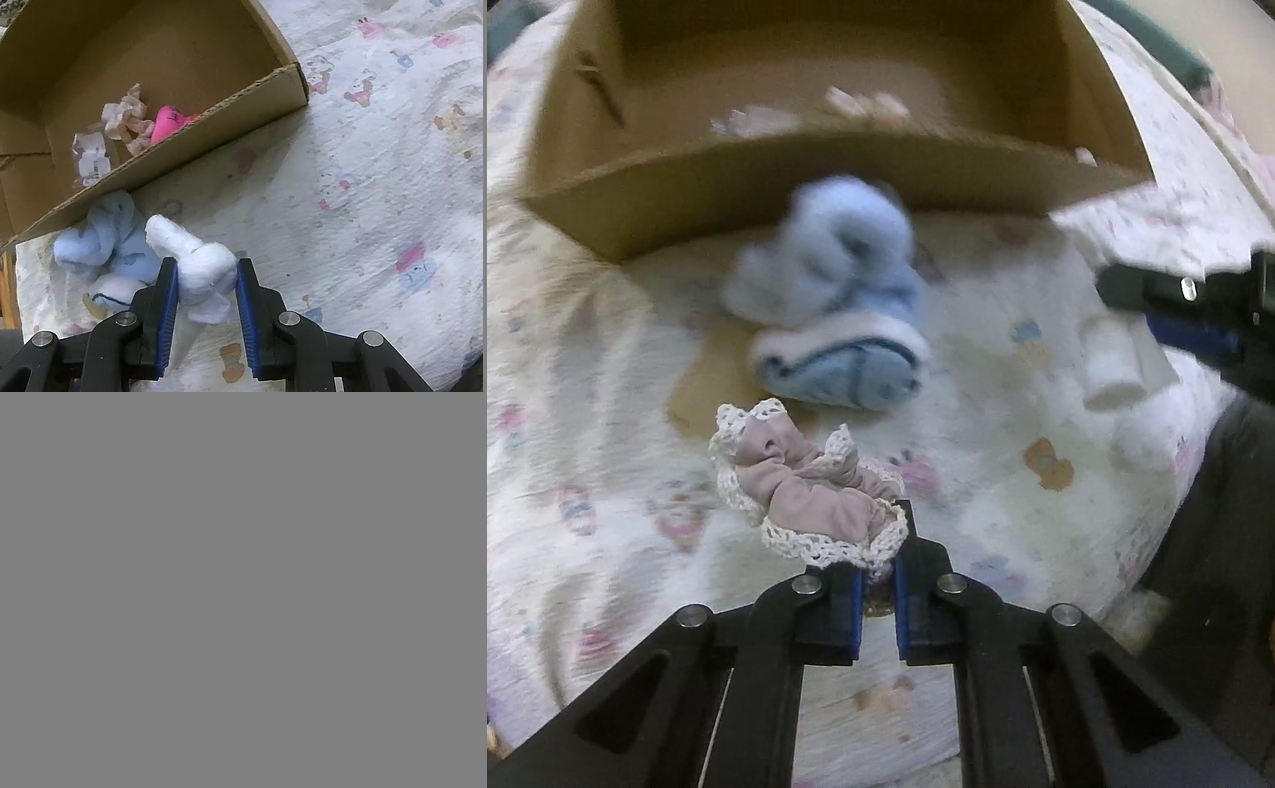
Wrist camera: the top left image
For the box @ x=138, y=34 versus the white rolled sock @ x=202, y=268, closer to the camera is the white rolled sock.
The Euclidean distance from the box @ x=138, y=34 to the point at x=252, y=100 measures 183mm.
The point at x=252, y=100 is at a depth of 120mm.
